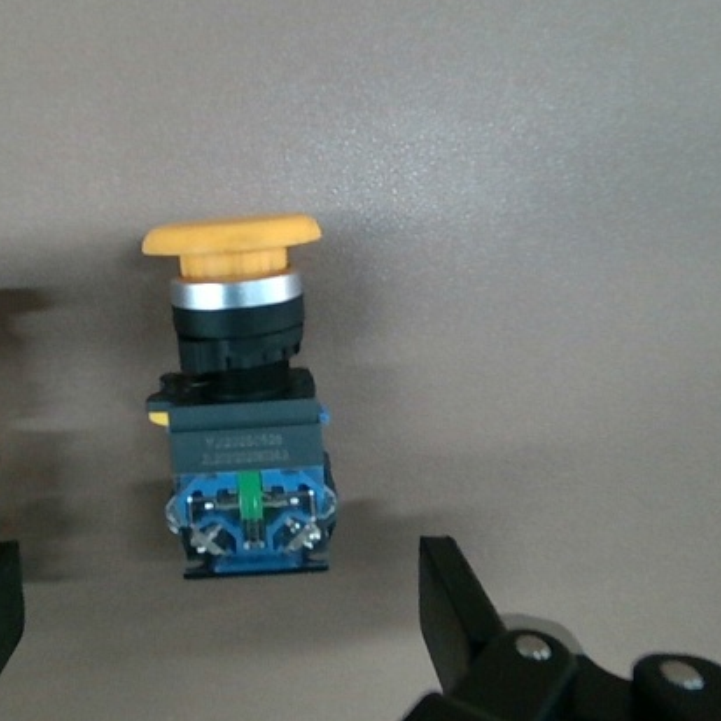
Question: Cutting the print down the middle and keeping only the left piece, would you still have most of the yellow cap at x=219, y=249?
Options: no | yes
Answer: yes

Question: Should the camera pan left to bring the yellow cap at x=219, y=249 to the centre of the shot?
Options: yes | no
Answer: yes

